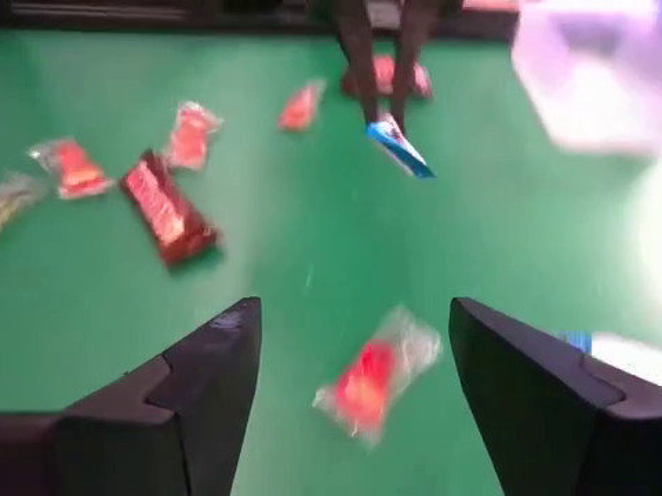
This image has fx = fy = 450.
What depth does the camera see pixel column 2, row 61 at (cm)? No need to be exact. 42 centimeters
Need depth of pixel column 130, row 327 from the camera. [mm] 260 millimeters
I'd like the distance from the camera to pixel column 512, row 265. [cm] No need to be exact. 32 centimeters
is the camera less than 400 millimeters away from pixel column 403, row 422 yes
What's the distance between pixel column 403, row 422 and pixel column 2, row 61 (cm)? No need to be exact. 48 centimeters
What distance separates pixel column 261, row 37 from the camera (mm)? 497 millimeters
